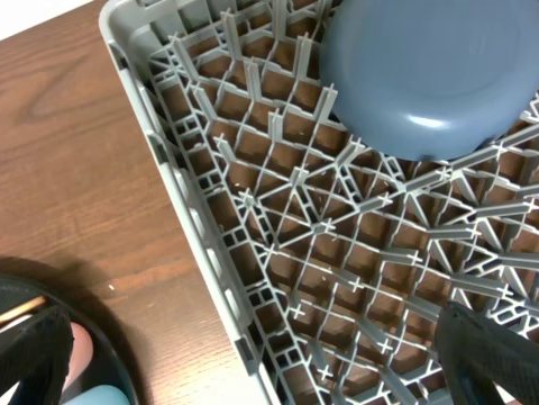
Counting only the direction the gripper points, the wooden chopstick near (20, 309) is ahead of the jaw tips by 23.7 centimeters.
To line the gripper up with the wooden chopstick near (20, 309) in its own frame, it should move 25.3 centimeters to the left and 20.2 centimeters down.
